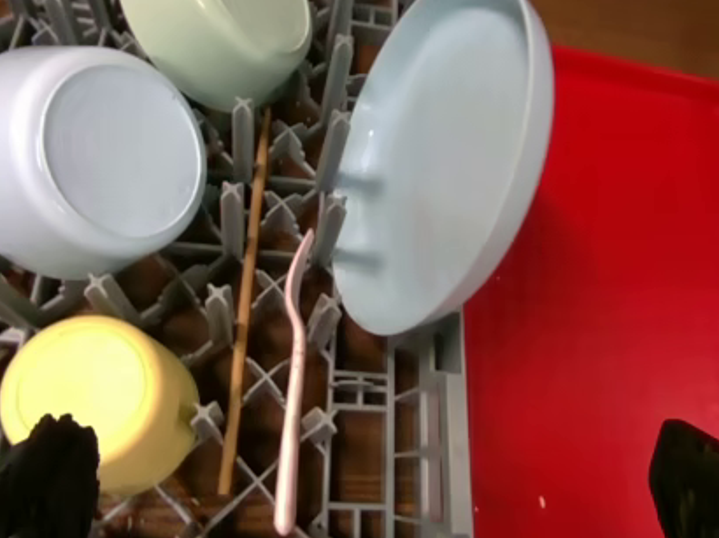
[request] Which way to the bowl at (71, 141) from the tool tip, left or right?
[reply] left
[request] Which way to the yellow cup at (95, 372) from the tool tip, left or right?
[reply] left
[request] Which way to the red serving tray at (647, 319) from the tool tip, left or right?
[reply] right
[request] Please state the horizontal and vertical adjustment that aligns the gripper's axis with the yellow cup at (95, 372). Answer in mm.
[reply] 103 millimetres to the left / 61 millimetres down
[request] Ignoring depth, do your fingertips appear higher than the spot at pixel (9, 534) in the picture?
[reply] yes
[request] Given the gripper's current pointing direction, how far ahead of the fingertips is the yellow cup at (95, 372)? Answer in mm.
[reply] roughly 98 millimetres
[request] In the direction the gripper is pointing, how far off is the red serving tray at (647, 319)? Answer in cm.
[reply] roughly 26.9 centimetres
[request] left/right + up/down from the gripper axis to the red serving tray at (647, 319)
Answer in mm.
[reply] 194 millimetres to the right / 149 millimetres down
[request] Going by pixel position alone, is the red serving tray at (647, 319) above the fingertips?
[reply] yes
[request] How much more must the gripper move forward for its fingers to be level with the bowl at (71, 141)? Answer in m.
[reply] roughly 0.166 metres
